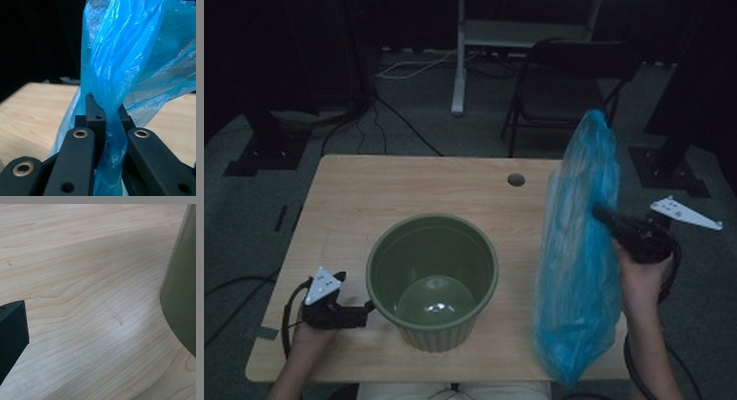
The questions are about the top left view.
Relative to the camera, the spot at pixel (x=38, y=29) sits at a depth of 145.2 cm.
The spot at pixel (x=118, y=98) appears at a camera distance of 9.2 cm.
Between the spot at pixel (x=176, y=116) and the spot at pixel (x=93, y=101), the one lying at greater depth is the spot at pixel (x=176, y=116).
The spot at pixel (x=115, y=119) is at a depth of 8.8 cm.
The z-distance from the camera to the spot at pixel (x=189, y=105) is 45.6 cm.
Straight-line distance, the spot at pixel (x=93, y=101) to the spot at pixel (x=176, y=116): 38.9 cm.
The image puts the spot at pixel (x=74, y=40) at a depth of 146.3 cm.
